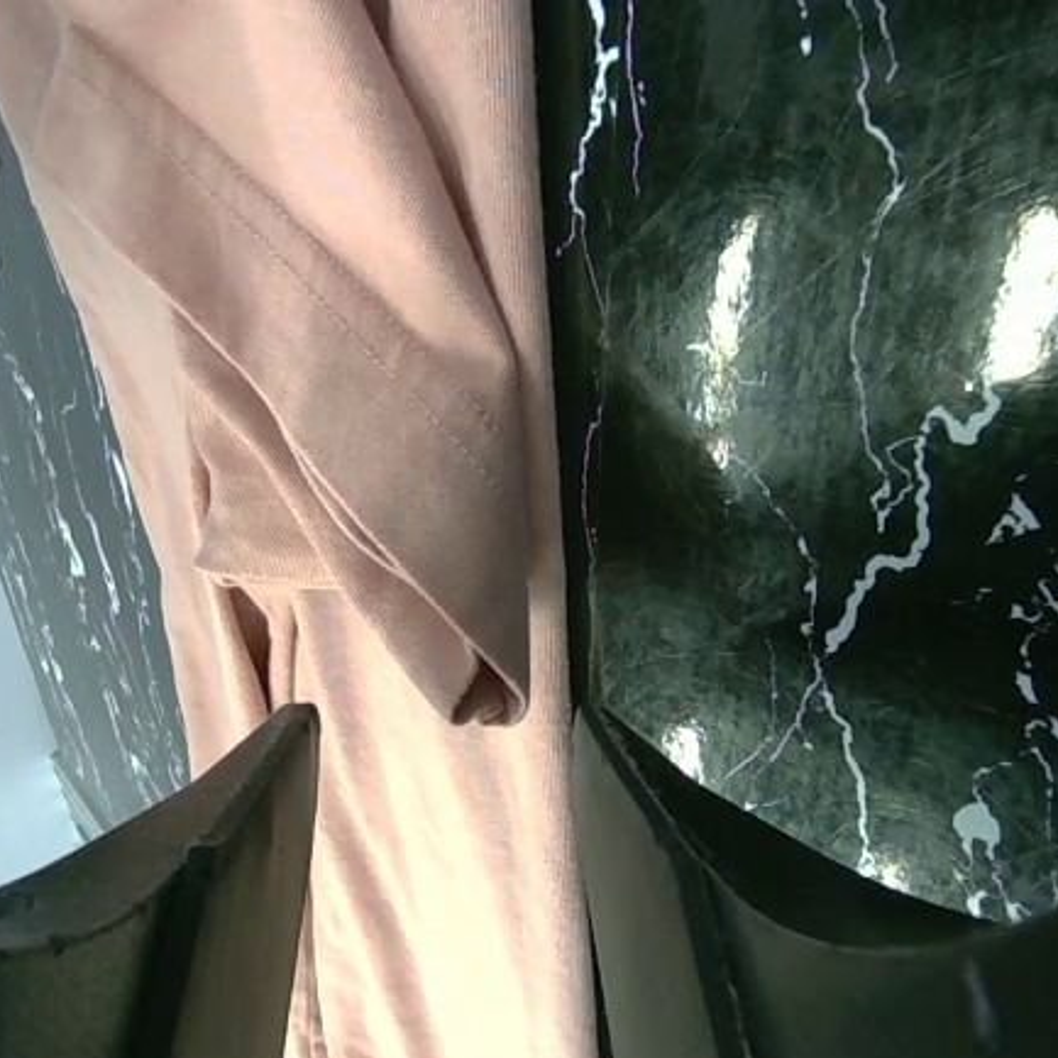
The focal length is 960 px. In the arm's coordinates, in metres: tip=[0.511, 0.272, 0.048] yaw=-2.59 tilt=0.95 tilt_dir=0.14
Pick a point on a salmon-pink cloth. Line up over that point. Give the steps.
Salmon-pink cloth: pixel (284, 189)
Going straight down, the gripper lands at: (466, 709)
Error right in the image ≈ -0.059 m
Error up in the image ≈ 0.070 m
Image right, in the arm's axes = (cos(yaw), sin(yaw)) = (cos(-2.59), sin(-2.59)) = (-0.852, -0.524)
Image up, in the arm's axes = (-sin(yaw), cos(yaw)) = (0.524, -0.852)
Move = error right × image right + error up × image up = -0.059 × (-0.852, -0.524) + 0.070 × (0.524, -0.852) = (0.087, -0.029) m
Target = tip + move = (0.511, 0.272) + (0.087, -0.029) = (0.598, 0.243) m
Distance to move = √(0.087² + (-0.029)²) = 0.092 m
Lined up already (within 0.02 m)? 0.092 ≥ 0.02, so no
